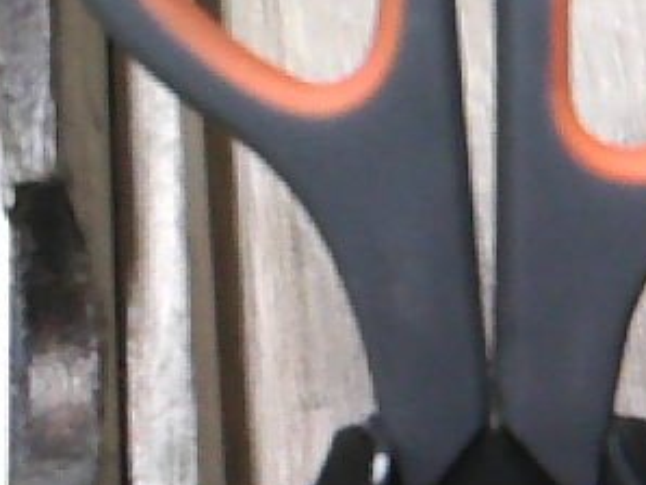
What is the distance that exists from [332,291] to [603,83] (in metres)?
0.071

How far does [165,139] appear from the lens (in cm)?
17.0

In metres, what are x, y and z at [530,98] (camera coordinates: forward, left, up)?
(0.090, -0.018, 0.012)

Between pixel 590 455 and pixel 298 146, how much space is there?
0.040 m

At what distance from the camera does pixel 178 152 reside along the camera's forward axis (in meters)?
0.171

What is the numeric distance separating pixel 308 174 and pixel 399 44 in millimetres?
14

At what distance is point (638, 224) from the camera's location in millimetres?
91

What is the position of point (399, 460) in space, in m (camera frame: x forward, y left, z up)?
(0.101, -0.007, -0.021)

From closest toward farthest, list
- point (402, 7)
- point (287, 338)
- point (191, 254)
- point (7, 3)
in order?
point (402, 7), point (7, 3), point (191, 254), point (287, 338)

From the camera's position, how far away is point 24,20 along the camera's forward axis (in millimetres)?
144

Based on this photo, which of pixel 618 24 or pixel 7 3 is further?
pixel 618 24

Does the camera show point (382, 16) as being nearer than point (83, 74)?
Yes

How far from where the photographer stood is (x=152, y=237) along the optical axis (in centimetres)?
16.4

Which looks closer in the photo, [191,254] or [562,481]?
[562,481]

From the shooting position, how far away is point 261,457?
19.1cm

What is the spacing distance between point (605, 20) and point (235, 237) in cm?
9.0

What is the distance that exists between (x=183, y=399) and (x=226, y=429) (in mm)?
37

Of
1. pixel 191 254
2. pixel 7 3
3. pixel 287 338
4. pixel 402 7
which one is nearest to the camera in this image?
pixel 402 7

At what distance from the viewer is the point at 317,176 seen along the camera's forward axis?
0.306 ft

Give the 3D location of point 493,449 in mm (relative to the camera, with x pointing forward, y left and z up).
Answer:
(101, -16, -20)

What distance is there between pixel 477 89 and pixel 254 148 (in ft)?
0.412

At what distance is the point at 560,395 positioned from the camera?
9.7 centimetres

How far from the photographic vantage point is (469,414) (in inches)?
3.90
